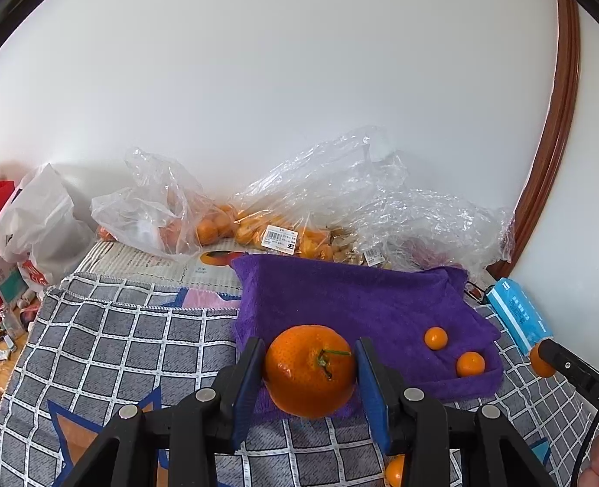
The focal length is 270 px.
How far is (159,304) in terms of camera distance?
0.29 m

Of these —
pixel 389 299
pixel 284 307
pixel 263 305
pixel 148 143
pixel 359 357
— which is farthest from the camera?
pixel 148 143

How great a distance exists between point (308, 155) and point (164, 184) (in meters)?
0.22

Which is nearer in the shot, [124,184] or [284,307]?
[284,307]

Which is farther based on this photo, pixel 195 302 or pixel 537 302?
pixel 537 302

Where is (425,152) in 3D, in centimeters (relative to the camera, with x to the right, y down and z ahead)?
(25.6, -19.5, 48.5)

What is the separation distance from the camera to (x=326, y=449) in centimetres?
18.2

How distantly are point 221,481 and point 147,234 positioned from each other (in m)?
0.30

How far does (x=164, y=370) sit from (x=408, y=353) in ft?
0.94

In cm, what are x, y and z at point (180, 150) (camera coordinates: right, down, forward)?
(-21.8, -17.6, 43.8)

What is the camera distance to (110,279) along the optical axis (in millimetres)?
289

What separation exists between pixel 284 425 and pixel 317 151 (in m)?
0.36

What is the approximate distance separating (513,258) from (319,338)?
772 mm

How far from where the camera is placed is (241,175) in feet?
1.56

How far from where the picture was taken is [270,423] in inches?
7.74

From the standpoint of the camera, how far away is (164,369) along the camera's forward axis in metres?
0.22

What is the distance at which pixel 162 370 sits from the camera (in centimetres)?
21.6

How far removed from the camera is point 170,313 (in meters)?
0.28

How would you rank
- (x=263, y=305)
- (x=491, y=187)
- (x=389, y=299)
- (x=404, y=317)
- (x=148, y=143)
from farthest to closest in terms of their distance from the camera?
(x=491, y=187), (x=148, y=143), (x=389, y=299), (x=404, y=317), (x=263, y=305)

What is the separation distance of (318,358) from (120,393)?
215mm

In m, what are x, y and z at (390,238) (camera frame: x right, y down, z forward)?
(0.150, -0.011, 0.423)

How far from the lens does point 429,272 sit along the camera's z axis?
1.422ft

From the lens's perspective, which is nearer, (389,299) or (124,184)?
(389,299)
